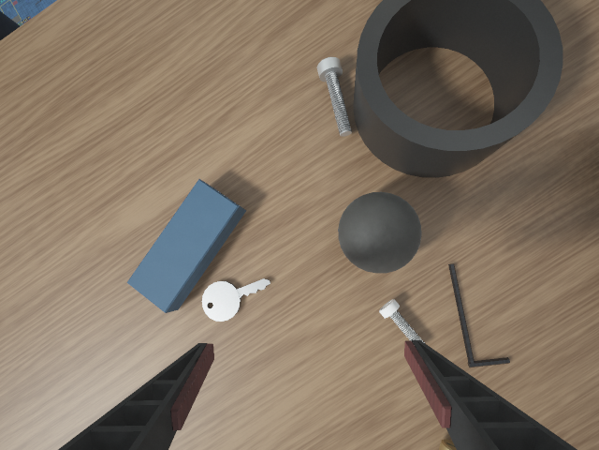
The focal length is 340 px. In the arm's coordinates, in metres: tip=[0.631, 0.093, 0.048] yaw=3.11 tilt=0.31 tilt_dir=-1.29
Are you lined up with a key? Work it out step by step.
Key: at (227, 298)
Spot straight below the gripper: (321, 317)
Gap right in the image ≈ -0.057 m
Gap up in the image ≈ 0.012 m
Image right, in the arm's axes = (cos(yaw), sin(yaw)) = (cos(3.11), sin(3.11)) = (-1.000, 0.032)
Image up, in the arm's axes = (-sin(yaw), cos(yaw)) = (-0.032, -1.000)
Move = gap right × image right + gap up × image up = -0.057 × (-1.000, 0.032) + 0.012 × (-0.032, -1.000) = (0.057, -0.014) m
New position = tip + move = (0.631, 0.093) + (0.057, -0.014) = (0.688, 0.079) m
Distance to move = √(0.057² + (-0.014)²) = 0.059 m
Lined up (within 0.02 m)? 0.059 ≥ 0.02, so no
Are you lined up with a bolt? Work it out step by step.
Bolt: at (399, 320)
Spot straight below the gripper: (321, 317)
Gap right in the image ≈ 0.045 m
Gap up in the image ≈ -0.001 m
Image right, in the arm's axes = (cos(yaw), sin(yaw)) = (cos(3.11), sin(3.11)) = (-1.000, 0.032)
Image up, in the arm's axes = (-sin(yaw), cos(yaw)) = (-0.032, -1.000)
Move = gap right × image right + gap up × image up = 0.045 × (-1.000, 0.032) + (-0.001) × (-0.032, -1.000) = (-0.045, 0.002) m
New position = tip + move = (0.631, 0.093) + (-0.045, 0.002) = (0.586, 0.095) m
Distance to move = √((-0.045)² + 0.002²) = 0.045 m
Lined up (within 0.02 m)? 0.045 ≥ 0.02, so no
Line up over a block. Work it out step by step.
Block: at (186, 247)
Spot straight below the gripper: (321, 317)
Gap right in the image ≈ -0.078 m
Gap up in the image ≈ 0.044 m
Image right, in the arm's axes = (cos(yaw), sin(yaw)) = (cos(3.11), sin(3.11)) = (-1.000, 0.032)
Image up, in the arm's axes = (-sin(yaw), cos(yaw)) = (-0.032, -1.000)
Move = gap right × image right + gap up × image up = -0.078 × (-1.000, 0.032) + 0.044 × (-0.032, -1.000) = (0.077, -0.046) m
New position = tip + move = (0.631, 0.093) + (0.077, -0.046) = (0.708, 0.047) m
Distance to move = √(0.077² + (-0.046)²) = 0.090 m
Lined up before moving (within 0.02 m)? 0.090 ≥ 0.02, so no
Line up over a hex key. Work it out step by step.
Hex key: at (465, 329)
Spot straight below the gripper: (321, 317)
Gap right in the image ≈ 0.082 m
Gap up in the image ≈ -0.006 m
Image right, in the arm's axes = (cos(yaw), sin(yaw)) = (cos(3.11), sin(3.11)) = (-1.000, 0.032)
Image up, in the arm's axes = (-sin(yaw), cos(yaw)) = (-0.032, -1.000)
Move = gap right × image right + gap up × image up = 0.082 × (-1.000, 0.032) + (-0.006) × (-0.032, -1.000) = (-0.082, 0.009) m
New position = tip + move = (0.631, 0.093) + (-0.082, 0.009) = (0.549, 0.102) m
Distance to move = √((-0.082)² + 0.009²) = 0.082 m
Lined up before moving (within 0.02 m)? 0.082 ≥ 0.02, so no
